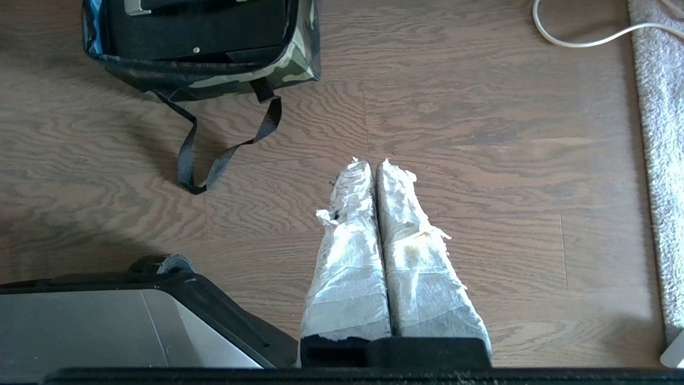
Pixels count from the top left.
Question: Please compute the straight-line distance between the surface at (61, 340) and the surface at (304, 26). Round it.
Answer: About 49 centimetres.

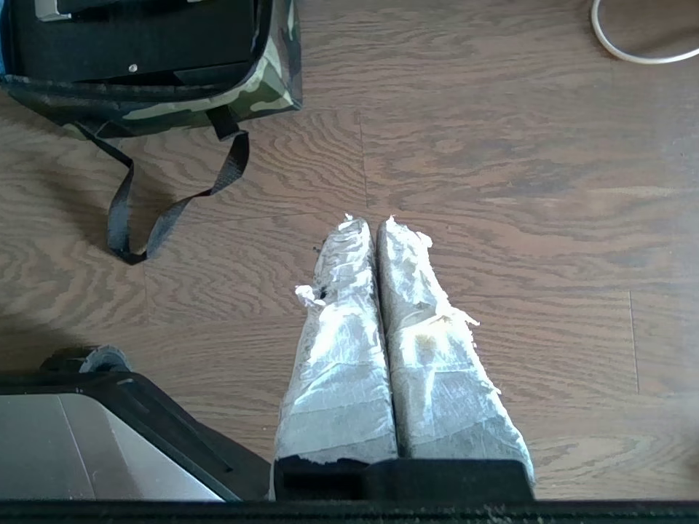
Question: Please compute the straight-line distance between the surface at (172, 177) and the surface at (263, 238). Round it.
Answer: About 15 centimetres.

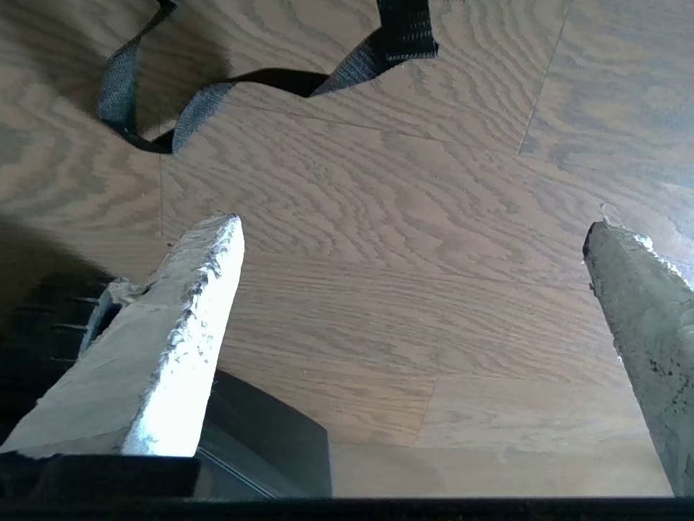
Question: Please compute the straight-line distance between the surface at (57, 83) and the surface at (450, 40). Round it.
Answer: About 30 centimetres.

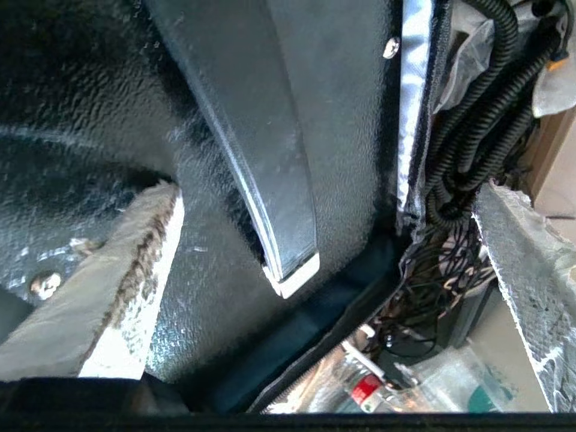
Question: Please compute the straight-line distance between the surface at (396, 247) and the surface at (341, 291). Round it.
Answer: About 5 centimetres.

